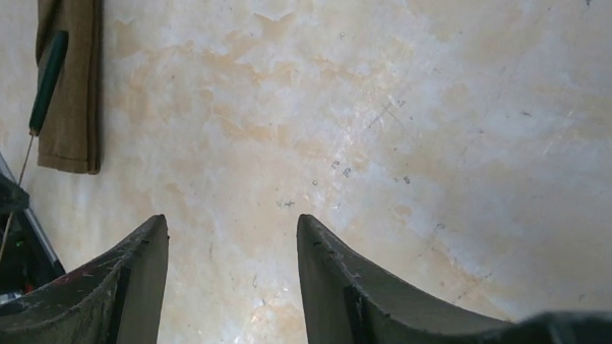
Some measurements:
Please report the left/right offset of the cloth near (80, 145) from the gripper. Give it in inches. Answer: It's 4.9 inches to the left.
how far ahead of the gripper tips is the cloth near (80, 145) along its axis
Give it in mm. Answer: About 154 millimetres.
